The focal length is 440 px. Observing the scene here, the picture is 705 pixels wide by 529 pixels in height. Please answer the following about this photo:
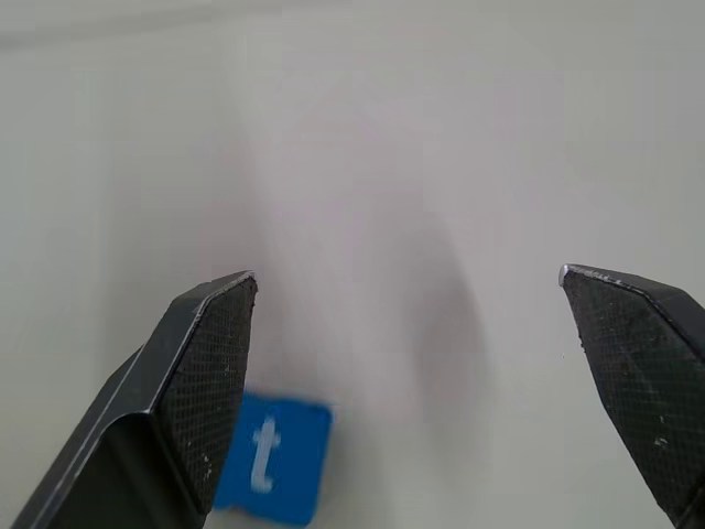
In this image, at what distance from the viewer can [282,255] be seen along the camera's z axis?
0.465 feet

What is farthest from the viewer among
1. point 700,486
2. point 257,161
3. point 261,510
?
point 257,161

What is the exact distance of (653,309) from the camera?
0.233 feet

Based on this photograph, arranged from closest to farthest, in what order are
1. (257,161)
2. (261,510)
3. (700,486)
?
(700,486) → (261,510) → (257,161)

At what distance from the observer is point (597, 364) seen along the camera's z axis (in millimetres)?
85

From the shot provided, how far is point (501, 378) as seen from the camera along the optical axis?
0.420 feet

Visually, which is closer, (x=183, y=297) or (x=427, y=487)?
(x=183, y=297)

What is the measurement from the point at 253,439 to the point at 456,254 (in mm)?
83

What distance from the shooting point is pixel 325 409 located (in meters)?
0.11

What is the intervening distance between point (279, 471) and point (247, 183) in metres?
0.09

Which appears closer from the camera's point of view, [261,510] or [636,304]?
[636,304]

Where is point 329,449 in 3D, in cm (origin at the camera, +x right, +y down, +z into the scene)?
(-0.5, 5.2, 12.1)

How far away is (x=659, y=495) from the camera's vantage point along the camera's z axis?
0.224 feet

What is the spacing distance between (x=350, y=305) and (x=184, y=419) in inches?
3.06

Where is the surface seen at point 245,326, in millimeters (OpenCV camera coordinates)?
(-21, 13, 92)

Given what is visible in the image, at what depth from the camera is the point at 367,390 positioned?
0.416 ft

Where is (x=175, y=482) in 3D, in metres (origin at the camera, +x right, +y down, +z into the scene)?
(-0.025, 0.031, 0.062)

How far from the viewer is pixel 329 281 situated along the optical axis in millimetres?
138

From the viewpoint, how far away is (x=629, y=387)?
0.07 m

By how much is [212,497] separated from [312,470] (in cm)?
4.2

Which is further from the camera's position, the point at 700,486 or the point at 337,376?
the point at 337,376

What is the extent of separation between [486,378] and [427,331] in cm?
2.2
